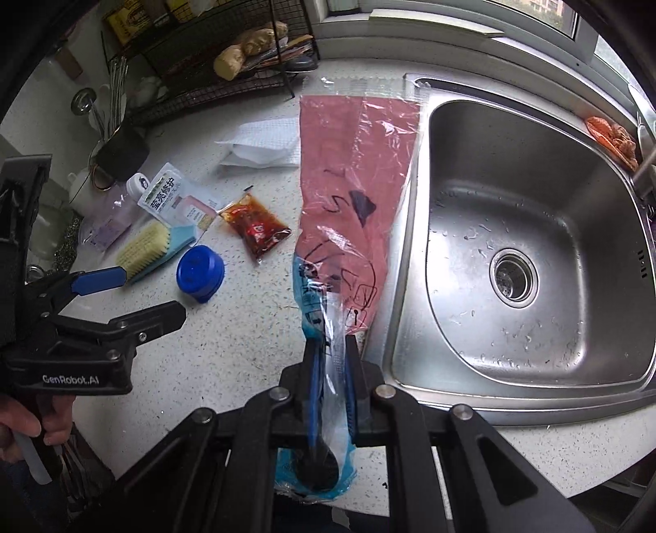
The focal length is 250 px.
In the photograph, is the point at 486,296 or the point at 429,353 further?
the point at 486,296

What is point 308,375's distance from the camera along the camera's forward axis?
87mm

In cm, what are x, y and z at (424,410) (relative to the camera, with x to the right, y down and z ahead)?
(3.2, 4.4, 7.2)

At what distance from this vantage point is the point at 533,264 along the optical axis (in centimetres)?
34.5

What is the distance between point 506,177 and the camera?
1.113ft

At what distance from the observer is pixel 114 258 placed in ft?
0.818

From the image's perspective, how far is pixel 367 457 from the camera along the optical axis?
14.1cm

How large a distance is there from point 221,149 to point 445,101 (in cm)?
30.1

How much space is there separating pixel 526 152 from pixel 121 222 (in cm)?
60.3

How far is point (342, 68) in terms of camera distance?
0.962ft

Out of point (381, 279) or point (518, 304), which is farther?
point (518, 304)

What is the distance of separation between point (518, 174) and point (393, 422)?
1.512ft

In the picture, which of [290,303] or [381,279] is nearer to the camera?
[381,279]

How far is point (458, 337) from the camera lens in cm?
33.5

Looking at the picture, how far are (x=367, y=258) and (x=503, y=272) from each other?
14.75 inches

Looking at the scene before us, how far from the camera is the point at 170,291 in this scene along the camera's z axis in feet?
0.694

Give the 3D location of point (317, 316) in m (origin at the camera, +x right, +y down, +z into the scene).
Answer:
(-0.006, 0.017, 0.113)
